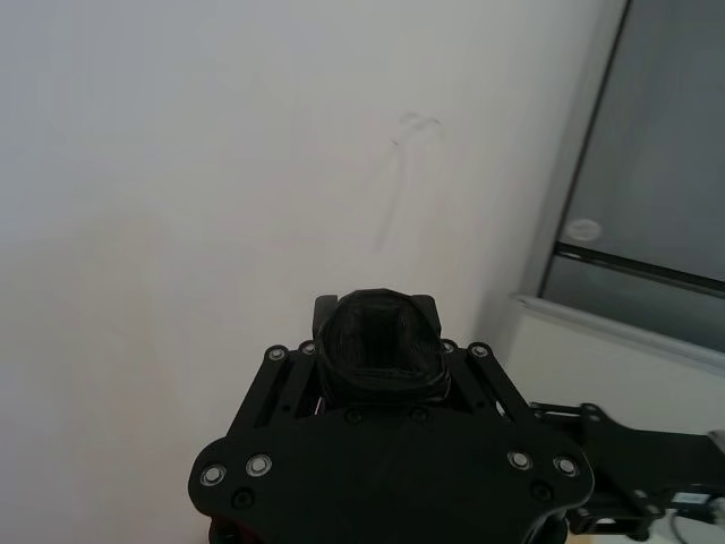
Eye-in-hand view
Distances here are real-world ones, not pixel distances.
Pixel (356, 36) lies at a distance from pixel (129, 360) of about 27.2 centimeters.
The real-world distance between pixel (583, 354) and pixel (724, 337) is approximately 33.0 centimeters.
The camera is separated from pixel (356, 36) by 33.0 centimeters.
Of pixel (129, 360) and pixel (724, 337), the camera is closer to pixel (129, 360).
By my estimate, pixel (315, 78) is 30.8 centimeters from the camera.
